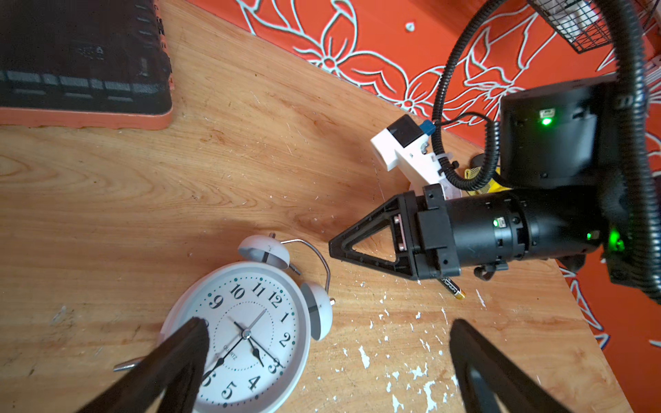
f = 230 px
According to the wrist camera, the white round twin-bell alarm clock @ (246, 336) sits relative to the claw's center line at 7.7 cm down.
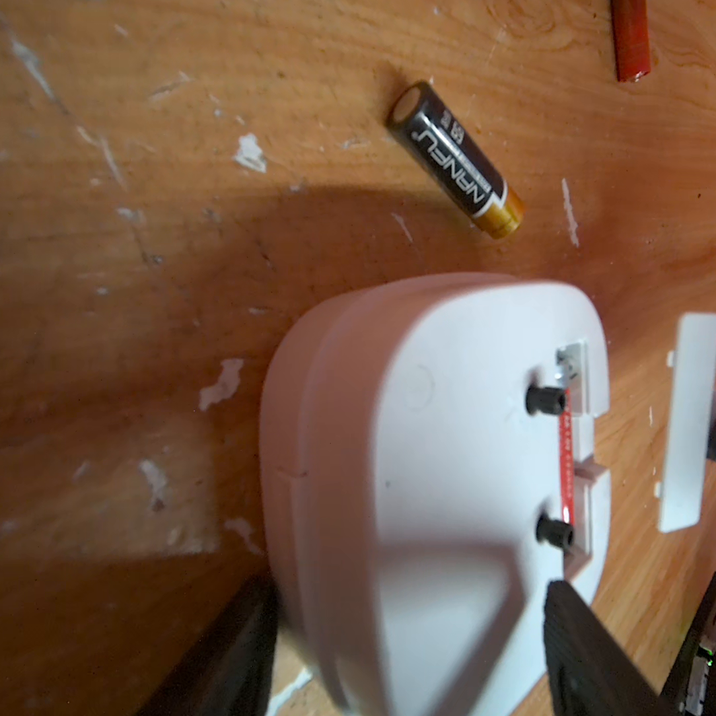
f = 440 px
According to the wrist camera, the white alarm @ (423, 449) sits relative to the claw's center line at 3.9 cm up.
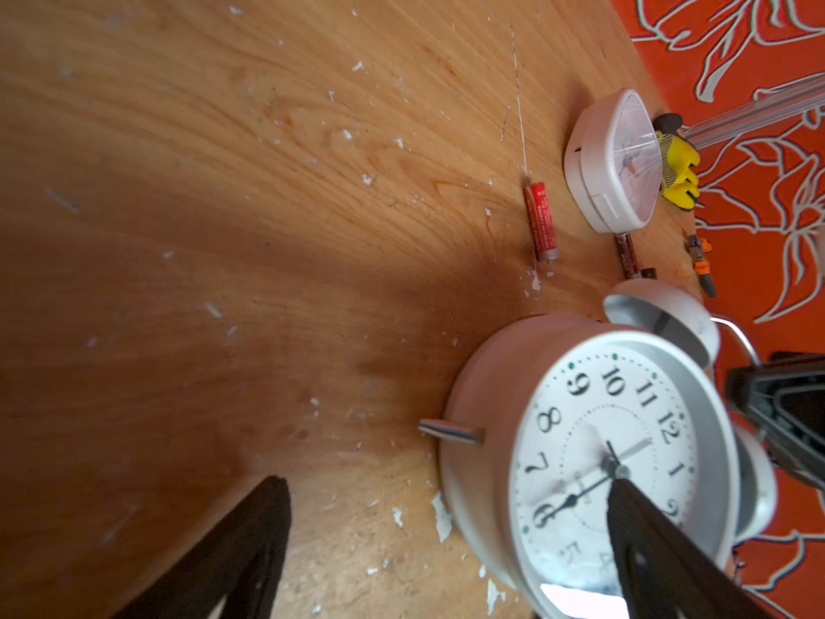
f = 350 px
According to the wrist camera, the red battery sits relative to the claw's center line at 2.7 cm up.
